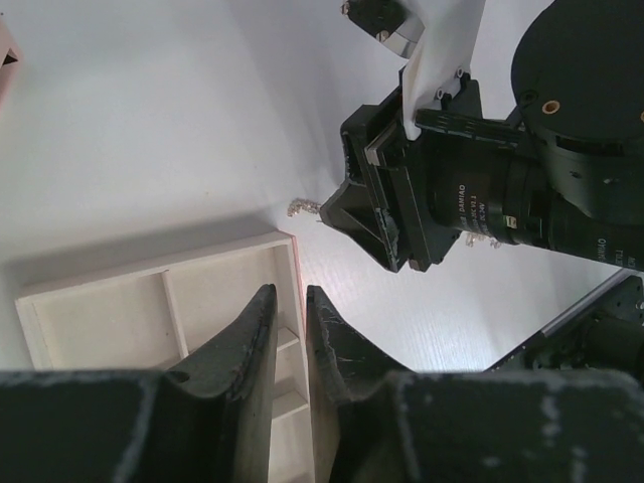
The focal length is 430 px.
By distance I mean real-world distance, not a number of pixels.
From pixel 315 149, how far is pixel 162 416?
11.77 inches

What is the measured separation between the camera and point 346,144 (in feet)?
0.709

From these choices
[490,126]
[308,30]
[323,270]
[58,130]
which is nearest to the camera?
[490,126]

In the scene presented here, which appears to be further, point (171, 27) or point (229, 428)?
point (171, 27)

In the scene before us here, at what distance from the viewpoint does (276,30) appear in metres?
0.293

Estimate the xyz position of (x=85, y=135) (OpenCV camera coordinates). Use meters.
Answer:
(-0.141, -0.063, 0.248)

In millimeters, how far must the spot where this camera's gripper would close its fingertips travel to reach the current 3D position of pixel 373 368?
74

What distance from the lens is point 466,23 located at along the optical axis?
0.192m

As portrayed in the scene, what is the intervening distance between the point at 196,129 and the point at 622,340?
0.474m

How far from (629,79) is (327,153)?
22.8cm

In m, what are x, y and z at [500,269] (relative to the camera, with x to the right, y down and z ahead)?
(0.176, 0.027, 0.438)

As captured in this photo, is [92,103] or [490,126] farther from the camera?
[92,103]

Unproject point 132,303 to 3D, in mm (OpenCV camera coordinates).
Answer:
(-124, 40, 273)

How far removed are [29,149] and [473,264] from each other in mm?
368

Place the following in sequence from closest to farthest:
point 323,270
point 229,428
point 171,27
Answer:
1. point 229,428
2. point 171,27
3. point 323,270

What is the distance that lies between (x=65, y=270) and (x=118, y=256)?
0.102ft

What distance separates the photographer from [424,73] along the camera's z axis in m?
0.186

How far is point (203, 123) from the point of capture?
0.280 m

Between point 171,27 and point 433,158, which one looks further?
point 171,27

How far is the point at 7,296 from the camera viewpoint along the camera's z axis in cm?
24.2

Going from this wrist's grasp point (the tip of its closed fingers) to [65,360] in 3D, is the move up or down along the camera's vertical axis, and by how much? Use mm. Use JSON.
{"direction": "down", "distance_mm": 57}

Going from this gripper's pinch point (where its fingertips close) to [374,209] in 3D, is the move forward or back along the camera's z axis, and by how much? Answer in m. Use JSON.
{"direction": "forward", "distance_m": 0.086}

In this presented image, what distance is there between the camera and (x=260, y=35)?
28.9 cm

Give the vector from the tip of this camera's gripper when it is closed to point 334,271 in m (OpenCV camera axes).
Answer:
(0.020, 0.005, 0.198)

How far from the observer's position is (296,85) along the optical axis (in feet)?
1.005

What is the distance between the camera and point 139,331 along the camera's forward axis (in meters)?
0.278

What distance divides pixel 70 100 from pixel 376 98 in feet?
0.704
